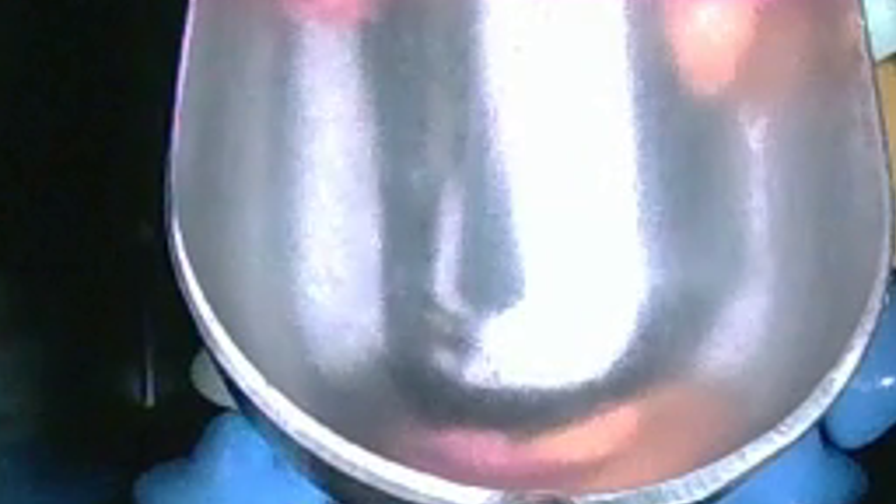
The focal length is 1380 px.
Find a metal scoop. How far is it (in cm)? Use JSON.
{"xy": [530, 215], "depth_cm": 11.7}
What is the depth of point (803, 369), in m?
0.11
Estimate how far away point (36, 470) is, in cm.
13.1
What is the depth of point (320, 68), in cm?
12.1
